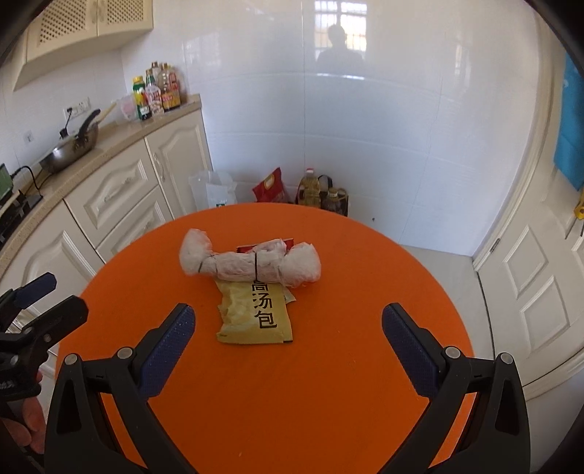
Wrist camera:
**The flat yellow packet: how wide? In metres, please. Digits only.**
0.072

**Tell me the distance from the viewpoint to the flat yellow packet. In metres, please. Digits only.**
0.216

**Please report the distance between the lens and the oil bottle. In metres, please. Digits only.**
1.028

